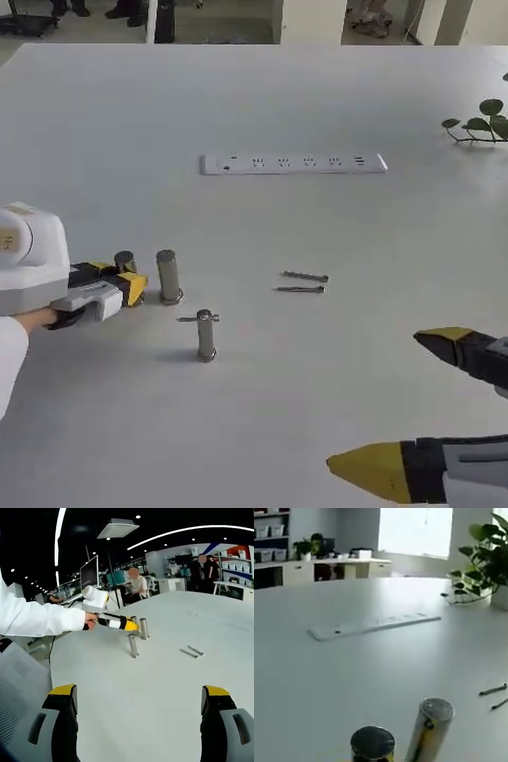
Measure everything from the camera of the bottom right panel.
farther target (the point at [356, 559], the point at [280, 614]): The point at [356, 559].
distance from camera to the point at [461, 656]: 12.9 inches.
depth of the point at [436, 563]: 121.4 inches.
